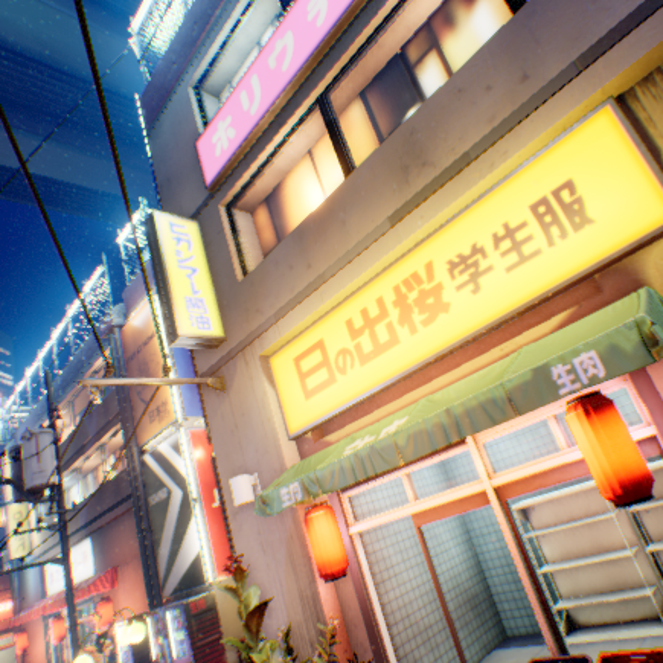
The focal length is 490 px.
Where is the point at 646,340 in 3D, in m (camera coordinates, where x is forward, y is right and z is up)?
(3.39, 2.28, -0.07)

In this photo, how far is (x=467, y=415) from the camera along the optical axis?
438 cm

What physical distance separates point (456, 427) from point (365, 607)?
135 inches

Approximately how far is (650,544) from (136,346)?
1545cm

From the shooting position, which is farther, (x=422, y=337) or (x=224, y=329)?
(x=224, y=329)

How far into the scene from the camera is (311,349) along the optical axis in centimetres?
720

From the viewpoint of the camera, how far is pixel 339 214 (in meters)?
6.79

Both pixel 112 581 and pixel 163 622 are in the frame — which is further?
pixel 112 581

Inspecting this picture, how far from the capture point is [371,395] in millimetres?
6372

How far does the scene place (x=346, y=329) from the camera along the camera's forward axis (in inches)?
264

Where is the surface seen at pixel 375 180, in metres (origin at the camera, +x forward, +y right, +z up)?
(6.35, 0.59, 1.94)

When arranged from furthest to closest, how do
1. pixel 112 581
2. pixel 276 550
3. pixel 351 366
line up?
1. pixel 112 581
2. pixel 276 550
3. pixel 351 366

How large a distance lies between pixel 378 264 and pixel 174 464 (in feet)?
36.1

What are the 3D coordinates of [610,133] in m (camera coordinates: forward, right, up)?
(4.46, 2.61, 1.84)

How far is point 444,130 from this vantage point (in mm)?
5642

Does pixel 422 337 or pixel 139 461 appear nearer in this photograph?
pixel 422 337

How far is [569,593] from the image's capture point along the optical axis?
7.21 metres

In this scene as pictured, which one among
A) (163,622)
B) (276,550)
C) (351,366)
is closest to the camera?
(351,366)

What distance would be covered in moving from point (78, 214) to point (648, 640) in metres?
35.3

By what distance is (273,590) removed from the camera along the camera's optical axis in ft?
23.9

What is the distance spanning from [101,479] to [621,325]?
2270cm

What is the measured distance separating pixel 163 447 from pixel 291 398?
9.33 metres

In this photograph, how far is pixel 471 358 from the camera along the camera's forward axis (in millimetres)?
5769
